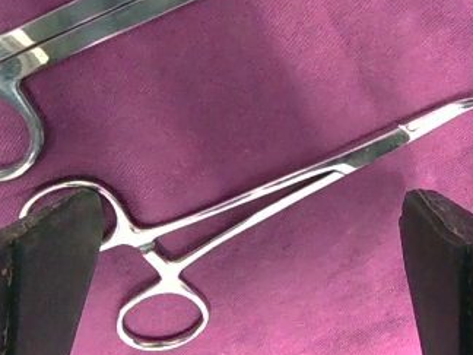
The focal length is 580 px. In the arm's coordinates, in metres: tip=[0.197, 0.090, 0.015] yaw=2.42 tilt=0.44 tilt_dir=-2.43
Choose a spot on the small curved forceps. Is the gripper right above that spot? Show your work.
Small curved forceps: pixel (281, 187)
Where the gripper would land: (249, 193)
Gap right in the picture ≈ 0.008 m
Gap up in the picture ≈ 0.002 m
Picture right, in the arm's axes = (cos(yaw), sin(yaw)) = (cos(2.42), sin(2.42)) = (-0.751, 0.661)
Picture up, in the arm's axes = (-sin(yaw), cos(yaw)) = (-0.661, -0.751)
Move = gap right × picture right + gap up × picture up = 0.008 × (-0.751, 0.661) + 0.002 × (-0.661, -0.751) = (-0.007, 0.004) m
Goal = tip + move = (0.197, 0.090) + (-0.007, 0.004) = (0.190, 0.094) m
Distance to move = √((-0.007)² + 0.004²) = 0.008 m
Lined up (within 0.02 m)? 0.008 < 0.02, so yes
